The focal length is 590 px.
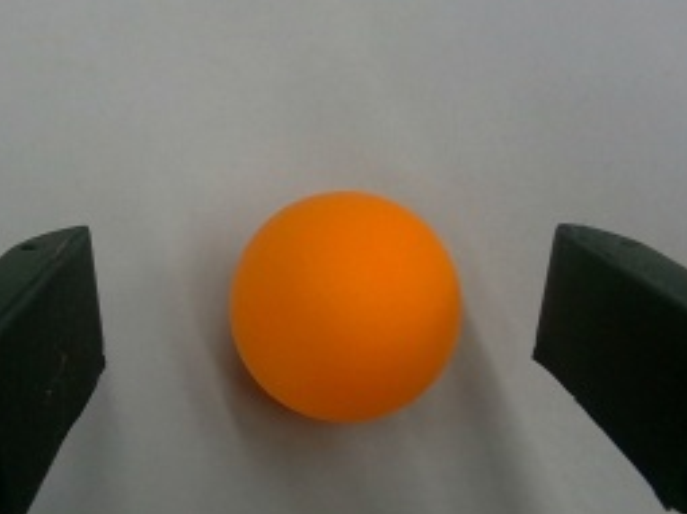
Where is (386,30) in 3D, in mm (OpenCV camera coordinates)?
(10, -55, 144)

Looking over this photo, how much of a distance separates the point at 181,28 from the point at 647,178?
0.376 feet

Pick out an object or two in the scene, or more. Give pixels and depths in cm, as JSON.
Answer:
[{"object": "ball", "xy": [346, 305], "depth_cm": 9.2}]

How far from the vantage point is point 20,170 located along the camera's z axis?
0.124 m

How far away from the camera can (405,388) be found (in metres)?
0.098

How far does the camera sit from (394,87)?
0.462ft

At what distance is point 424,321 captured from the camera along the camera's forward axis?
0.096 meters

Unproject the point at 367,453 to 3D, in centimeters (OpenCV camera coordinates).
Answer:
(0.5, 4.0, 11.9)

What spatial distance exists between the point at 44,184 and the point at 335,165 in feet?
0.214

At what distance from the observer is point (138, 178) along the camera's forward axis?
0.418 feet

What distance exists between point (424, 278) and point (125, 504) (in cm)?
7.3

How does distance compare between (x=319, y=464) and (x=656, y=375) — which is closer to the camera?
(x=656, y=375)

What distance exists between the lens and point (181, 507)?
4.39 inches

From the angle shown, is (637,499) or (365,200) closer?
(365,200)

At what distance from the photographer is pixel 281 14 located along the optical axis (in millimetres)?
142

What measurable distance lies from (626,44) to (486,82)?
0.037 meters

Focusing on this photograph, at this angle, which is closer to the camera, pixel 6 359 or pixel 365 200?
pixel 6 359

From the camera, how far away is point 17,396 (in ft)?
0.218
